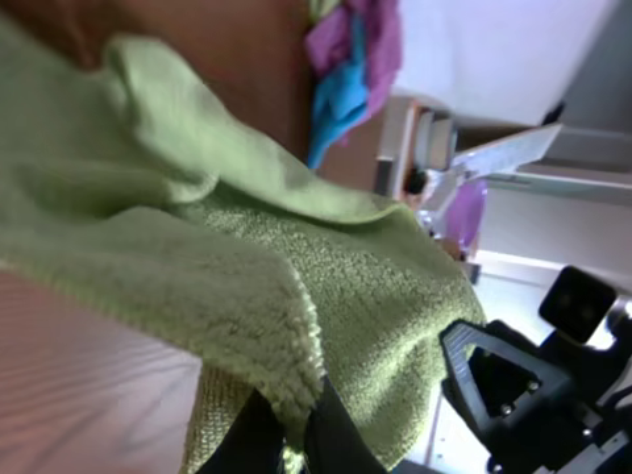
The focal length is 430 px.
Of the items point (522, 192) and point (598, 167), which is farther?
point (522, 192)

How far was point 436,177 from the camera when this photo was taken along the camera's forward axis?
141.0 centimetres

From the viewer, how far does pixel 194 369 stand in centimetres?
42.3

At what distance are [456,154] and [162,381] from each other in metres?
1.28

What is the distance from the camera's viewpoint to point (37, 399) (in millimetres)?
256

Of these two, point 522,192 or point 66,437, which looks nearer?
point 66,437

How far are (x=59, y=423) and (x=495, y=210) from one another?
2844mm

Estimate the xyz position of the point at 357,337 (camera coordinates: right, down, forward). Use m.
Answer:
(0.019, 0.048, 0.205)

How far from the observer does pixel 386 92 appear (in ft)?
1.92

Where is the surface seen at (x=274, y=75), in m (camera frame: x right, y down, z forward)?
(-0.046, -0.177, 0.466)

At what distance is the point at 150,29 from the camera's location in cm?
28.8

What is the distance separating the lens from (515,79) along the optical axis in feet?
3.43

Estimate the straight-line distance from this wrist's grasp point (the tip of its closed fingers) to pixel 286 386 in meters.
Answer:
0.01

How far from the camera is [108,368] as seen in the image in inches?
12.22

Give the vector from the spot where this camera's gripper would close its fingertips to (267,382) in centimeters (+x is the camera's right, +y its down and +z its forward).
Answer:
(-0.3, -0.6, -1.2)

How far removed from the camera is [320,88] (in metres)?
0.54

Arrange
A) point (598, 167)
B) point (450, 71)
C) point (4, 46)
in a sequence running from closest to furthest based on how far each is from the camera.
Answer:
point (4, 46) → point (450, 71) → point (598, 167)

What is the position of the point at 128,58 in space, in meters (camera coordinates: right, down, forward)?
(-0.117, -0.111, 0.259)

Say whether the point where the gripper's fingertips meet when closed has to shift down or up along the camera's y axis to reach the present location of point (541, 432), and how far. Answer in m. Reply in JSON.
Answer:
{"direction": "down", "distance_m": 0.081}

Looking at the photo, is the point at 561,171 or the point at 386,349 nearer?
the point at 386,349

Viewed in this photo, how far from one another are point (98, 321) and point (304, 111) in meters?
0.37

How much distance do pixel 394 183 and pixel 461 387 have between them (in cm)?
104.0

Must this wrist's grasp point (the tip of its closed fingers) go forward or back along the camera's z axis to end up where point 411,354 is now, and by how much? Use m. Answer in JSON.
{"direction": "forward", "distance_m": 0.132}

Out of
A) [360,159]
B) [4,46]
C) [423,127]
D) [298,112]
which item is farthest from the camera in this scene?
[423,127]

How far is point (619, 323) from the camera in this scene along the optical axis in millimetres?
265

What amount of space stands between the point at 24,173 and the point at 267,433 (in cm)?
21.7

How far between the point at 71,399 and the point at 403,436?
0.739ft
